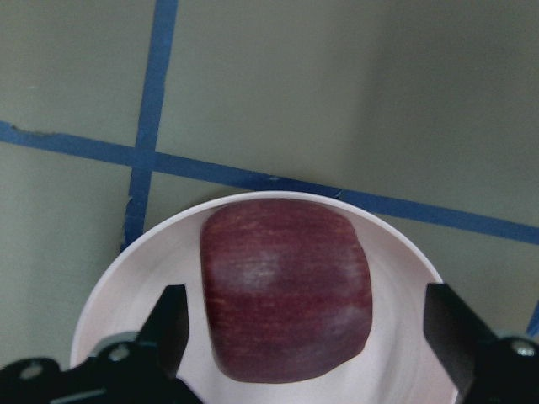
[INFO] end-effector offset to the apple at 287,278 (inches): 0.3 left, 0.7 up, 0.9 back
